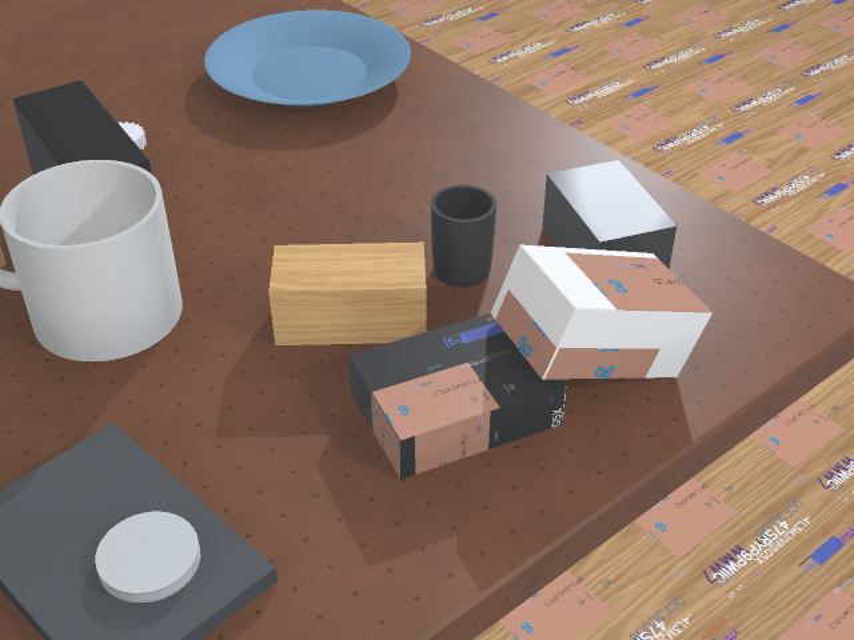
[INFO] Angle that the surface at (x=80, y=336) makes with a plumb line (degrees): 0
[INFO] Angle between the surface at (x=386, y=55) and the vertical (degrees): 64
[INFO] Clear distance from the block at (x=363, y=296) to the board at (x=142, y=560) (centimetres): 10.0
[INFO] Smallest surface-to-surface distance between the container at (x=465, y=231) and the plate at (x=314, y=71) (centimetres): 17.2
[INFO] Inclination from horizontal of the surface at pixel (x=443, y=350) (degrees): 0
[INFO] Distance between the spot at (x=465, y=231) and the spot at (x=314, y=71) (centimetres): 28.9
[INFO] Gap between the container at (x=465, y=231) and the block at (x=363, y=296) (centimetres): 1.5
